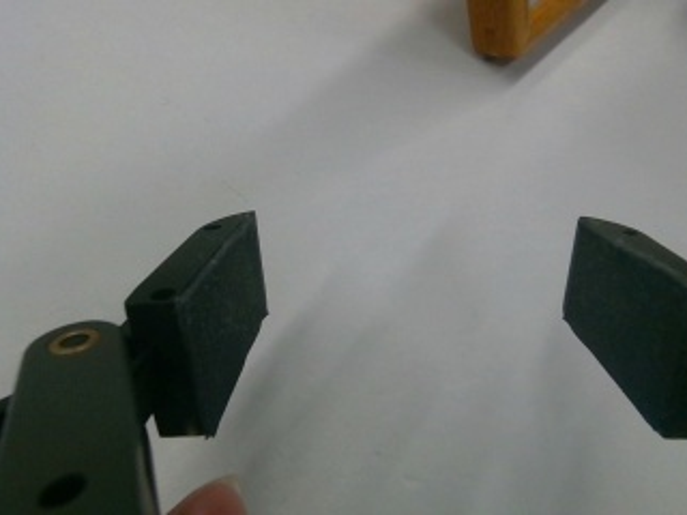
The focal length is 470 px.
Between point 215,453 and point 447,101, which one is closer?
point 215,453

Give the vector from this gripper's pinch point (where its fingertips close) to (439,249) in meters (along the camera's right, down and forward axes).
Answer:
(0.016, 0.002, 0.038)

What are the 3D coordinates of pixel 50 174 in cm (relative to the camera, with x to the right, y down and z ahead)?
(-9.1, -2.6, 15.4)

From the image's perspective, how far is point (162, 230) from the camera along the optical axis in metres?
0.14

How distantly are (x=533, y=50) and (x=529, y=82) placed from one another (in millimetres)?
22

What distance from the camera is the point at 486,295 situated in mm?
138

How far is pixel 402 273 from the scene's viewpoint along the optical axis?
0.14 m

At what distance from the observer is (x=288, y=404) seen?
12.1 centimetres

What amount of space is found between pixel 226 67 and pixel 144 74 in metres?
0.03

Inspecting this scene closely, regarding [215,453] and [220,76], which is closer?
[215,453]

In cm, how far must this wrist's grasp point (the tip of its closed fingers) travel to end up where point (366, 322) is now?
3.5

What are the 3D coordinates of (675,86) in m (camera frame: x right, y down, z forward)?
(0.144, -0.074, 0.189)

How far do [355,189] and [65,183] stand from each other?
0.09 metres

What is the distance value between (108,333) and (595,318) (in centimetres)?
8.5

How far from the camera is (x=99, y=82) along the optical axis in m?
0.17

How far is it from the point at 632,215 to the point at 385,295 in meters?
0.09

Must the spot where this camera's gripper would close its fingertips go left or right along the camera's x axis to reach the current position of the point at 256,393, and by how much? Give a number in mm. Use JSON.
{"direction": "left", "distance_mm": 36}

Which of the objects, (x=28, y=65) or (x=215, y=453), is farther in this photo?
(x=28, y=65)

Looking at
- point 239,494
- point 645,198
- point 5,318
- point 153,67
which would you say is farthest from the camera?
point 153,67

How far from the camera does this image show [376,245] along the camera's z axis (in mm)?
145

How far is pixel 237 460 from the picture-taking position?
11.4cm

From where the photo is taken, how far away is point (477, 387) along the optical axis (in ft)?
0.41

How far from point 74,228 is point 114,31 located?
9.1 cm

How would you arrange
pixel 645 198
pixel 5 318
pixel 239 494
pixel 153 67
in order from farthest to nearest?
pixel 153 67
pixel 645 198
pixel 5 318
pixel 239 494

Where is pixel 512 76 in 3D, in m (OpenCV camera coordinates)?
(0.070, -0.075, 0.187)

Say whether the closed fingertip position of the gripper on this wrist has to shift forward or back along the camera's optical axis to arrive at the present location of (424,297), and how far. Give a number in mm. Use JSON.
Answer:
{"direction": "forward", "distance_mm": 30}

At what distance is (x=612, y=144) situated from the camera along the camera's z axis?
0.17 meters
